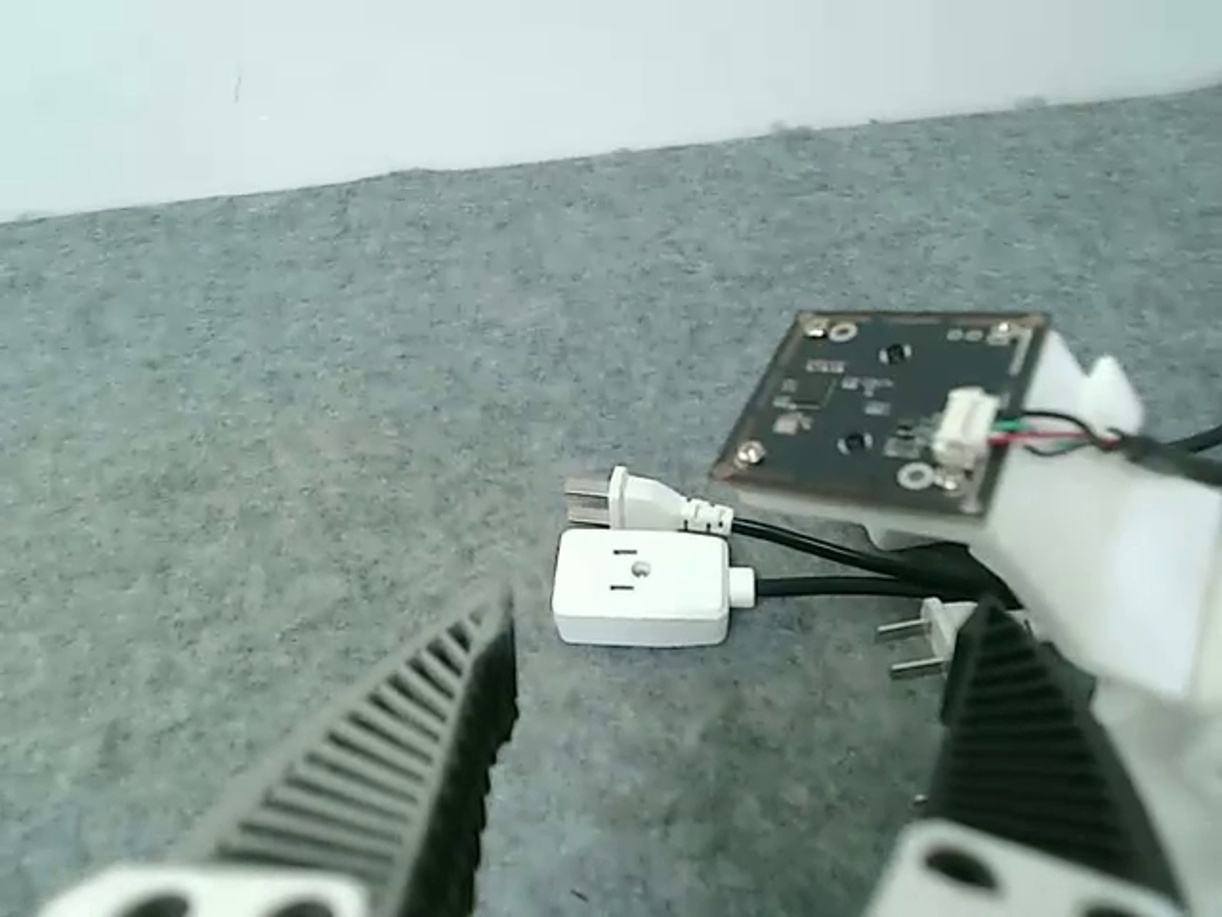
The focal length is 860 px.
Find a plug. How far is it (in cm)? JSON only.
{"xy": [631, 587], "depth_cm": 24.3}
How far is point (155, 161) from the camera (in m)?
0.428
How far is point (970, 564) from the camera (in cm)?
25.1
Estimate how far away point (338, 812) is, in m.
0.084
